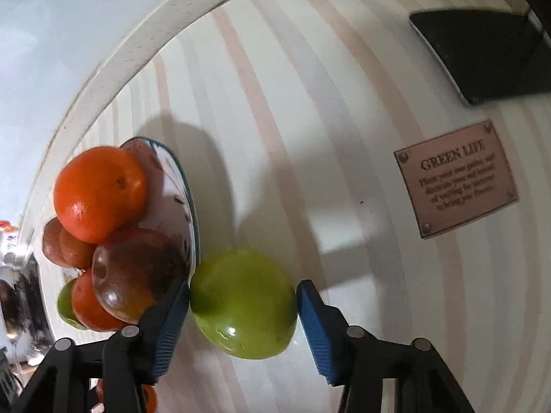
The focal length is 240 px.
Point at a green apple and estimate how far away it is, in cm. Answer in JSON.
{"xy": [242, 301], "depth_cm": 10.1}
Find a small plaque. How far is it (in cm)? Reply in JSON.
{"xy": [442, 162], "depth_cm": 9.2}
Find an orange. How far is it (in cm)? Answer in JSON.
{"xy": [101, 189], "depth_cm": 13.6}
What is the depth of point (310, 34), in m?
0.125
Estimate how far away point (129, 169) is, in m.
0.150
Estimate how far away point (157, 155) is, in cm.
16.2
